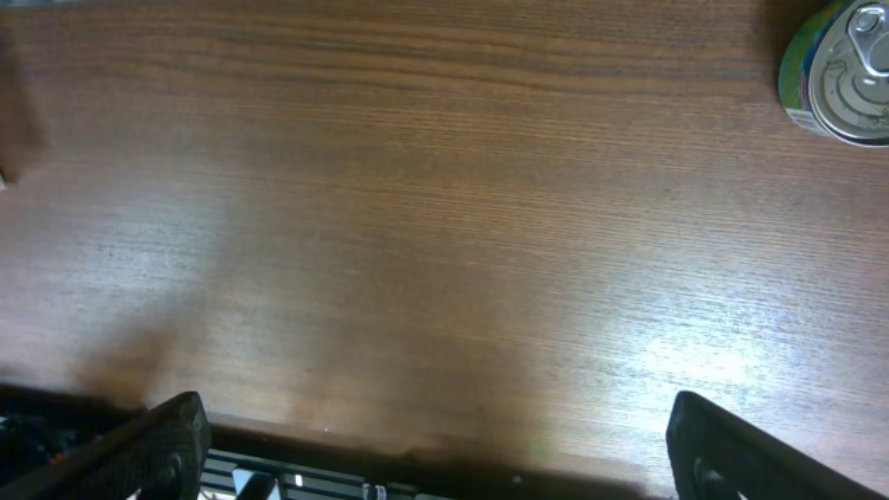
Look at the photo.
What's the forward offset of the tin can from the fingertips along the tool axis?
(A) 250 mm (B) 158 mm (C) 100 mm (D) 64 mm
B
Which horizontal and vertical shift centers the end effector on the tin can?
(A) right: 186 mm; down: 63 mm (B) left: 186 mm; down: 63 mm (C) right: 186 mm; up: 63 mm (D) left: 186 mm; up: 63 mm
C
